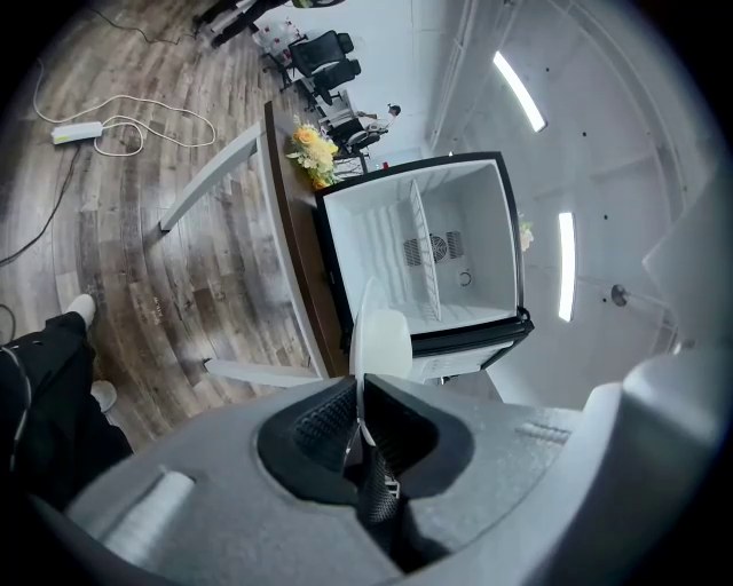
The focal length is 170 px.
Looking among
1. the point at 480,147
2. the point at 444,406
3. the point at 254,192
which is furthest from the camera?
the point at 480,147

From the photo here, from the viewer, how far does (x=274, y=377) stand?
0.49 metres

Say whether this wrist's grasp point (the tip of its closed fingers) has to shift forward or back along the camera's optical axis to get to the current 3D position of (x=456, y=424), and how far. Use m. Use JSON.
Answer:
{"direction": "back", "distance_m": 0.059}

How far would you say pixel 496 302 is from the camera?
40.6 cm

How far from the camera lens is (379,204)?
51.4 cm

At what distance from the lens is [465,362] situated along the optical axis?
54.4 cm

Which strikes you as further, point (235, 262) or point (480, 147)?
point (480, 147)

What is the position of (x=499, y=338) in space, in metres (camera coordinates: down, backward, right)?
(0.108, -0.335, 0.317)

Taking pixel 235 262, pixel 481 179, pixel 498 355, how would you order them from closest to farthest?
pixel 481 179
pixel 498 355
pixel 235 262

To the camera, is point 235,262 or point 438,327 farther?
point 235,262

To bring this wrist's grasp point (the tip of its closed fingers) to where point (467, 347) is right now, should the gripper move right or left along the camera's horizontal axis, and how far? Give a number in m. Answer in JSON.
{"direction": "right", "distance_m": 0.233}

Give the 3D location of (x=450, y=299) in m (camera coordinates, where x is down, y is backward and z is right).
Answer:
(0.024, -0.538, 0.289)

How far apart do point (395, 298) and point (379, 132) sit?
4.54 m

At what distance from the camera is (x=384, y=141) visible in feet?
12.04

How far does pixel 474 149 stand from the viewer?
3047 mm

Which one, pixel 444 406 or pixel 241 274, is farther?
pixel 241 274

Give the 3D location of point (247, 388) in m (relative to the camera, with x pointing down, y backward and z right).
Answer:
(0.574, -0.837, -0.682)

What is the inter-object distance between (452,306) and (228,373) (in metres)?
0.89

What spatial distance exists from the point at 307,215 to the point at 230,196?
3.229ft

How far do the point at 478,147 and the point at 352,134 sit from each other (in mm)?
2924

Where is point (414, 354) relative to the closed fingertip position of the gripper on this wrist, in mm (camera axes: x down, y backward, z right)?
(92, -272, 110)

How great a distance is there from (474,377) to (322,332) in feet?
11.63

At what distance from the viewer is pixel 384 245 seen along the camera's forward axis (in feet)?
1.90

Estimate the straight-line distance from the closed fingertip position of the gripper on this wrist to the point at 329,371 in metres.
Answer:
0.33

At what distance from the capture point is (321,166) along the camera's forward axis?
1.250 ft

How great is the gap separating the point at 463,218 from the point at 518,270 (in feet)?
0.87

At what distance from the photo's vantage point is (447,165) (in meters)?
0.31
